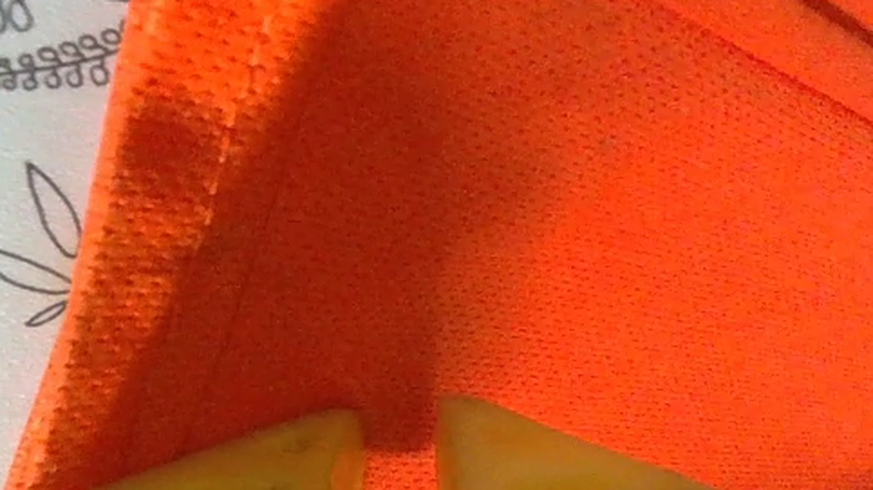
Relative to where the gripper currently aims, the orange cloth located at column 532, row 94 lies 0.02 meters to the right and 0.04 meters up.
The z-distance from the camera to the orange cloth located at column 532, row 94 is 0.08 meters.
